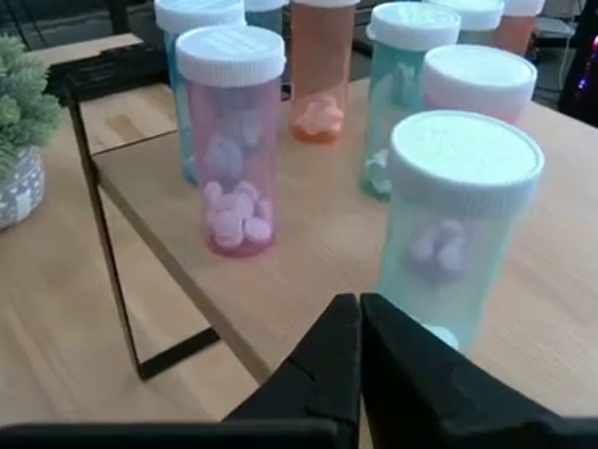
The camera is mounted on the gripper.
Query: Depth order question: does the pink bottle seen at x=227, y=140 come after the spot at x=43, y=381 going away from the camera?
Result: No.
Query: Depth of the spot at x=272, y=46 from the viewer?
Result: Around 12.3 cm.
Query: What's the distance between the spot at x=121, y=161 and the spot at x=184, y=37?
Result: Around 8.2 cm.
